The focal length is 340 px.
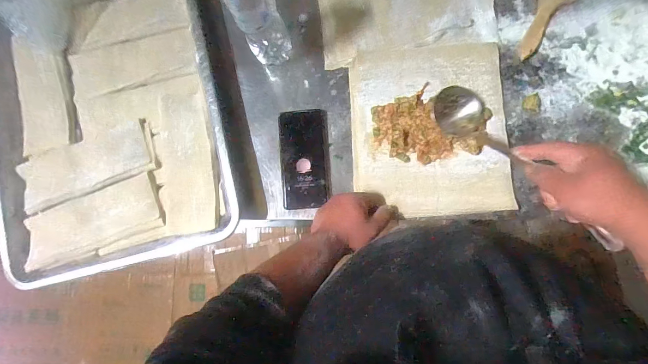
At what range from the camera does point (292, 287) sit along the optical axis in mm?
373

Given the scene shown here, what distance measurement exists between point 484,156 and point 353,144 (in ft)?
0.677

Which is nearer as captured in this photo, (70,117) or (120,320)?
(70,117)

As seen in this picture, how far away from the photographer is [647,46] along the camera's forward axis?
538mm

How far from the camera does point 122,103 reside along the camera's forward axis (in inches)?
23.31

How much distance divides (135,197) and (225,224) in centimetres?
18.1

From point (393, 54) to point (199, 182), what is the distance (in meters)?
0.384

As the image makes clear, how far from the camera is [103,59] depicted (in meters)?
0.608

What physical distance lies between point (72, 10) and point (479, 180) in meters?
0.758

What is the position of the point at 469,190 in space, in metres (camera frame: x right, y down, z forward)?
(0.232, 0.013, 0.539)

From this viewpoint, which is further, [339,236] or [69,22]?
[69,22]

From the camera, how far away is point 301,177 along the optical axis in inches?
22.03

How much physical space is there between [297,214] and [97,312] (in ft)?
3.708

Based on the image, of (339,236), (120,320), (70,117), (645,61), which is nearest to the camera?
(339,236)

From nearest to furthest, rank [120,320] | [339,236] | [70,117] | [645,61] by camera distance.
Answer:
1. [339,236]
2. [645,61]
3. [70,117]
4. [120,320]

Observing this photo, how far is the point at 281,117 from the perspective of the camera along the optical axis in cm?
56.8

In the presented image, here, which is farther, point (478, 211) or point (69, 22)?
point (69, 22)

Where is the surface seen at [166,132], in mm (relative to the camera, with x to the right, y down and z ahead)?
(-266, -84, 574)

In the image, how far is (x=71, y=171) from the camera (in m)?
0.563

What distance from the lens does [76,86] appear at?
61.8 cm

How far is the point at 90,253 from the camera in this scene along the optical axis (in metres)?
0.556

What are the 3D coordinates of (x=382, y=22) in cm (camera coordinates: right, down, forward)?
(10.0, -27.2, 57.8)

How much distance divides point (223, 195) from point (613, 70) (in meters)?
0.647
